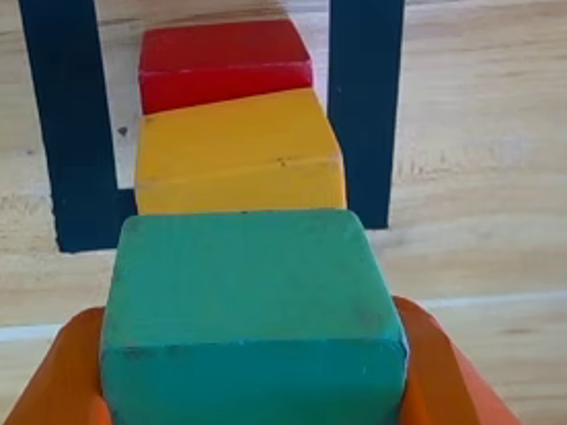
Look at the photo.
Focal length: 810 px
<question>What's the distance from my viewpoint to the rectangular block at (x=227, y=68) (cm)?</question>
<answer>Approx. 18 cm.</answer>
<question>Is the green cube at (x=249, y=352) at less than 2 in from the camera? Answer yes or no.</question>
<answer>No.</answer>
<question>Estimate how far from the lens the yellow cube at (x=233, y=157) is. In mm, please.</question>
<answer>Approx. 161 mm.</answer>
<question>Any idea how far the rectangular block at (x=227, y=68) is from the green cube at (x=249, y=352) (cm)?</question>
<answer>Approx. 9 cm.</answer>
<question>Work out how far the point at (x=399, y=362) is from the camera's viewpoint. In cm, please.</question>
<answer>Approx. 11 cm.</answer>
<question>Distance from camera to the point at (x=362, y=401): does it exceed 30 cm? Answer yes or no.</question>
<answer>No.</answer>
